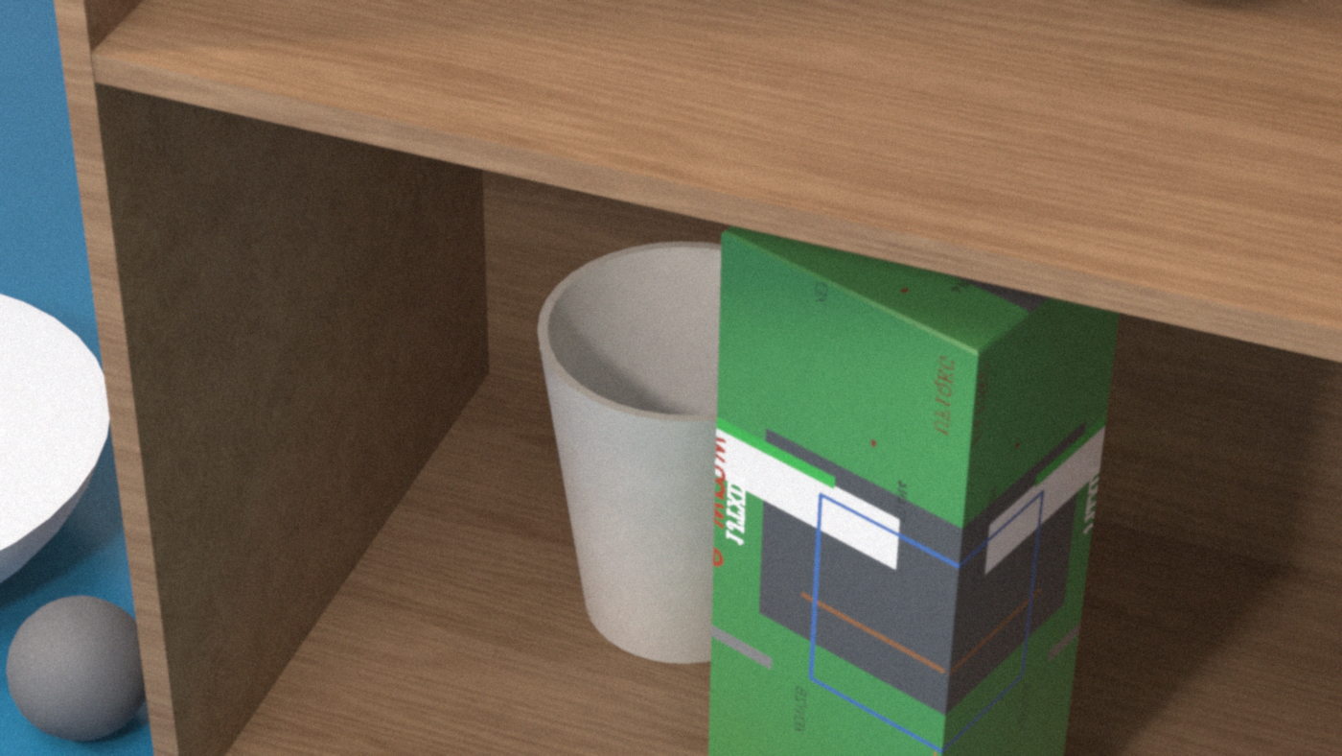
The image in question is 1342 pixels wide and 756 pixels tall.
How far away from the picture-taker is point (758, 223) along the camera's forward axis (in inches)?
27.38

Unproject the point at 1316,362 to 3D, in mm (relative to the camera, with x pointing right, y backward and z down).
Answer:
(199, -940, -5)

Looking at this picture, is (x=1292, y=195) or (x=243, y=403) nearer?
(x=1292, y=195)

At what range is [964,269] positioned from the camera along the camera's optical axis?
0.68 metres

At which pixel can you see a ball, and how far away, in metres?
[77,669], 0.906 metres

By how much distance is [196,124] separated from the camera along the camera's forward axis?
0.80 metres

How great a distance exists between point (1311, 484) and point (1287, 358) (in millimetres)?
49

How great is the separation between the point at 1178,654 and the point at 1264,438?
73 millimetres

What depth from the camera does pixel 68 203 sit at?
3.801 feet

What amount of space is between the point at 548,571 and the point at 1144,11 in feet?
1.04

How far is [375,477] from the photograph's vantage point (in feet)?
3.23

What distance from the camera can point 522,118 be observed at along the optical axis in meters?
0.72

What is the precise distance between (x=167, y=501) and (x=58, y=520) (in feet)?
0.42

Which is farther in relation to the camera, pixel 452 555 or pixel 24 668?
pixel 452 555

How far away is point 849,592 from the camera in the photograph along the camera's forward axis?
2.627ft

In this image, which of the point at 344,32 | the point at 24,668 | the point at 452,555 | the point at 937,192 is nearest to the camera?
the point at 937,192

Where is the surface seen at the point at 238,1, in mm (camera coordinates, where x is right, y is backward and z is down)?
(-107, -757, -93)

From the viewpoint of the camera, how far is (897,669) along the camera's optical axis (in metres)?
0.80
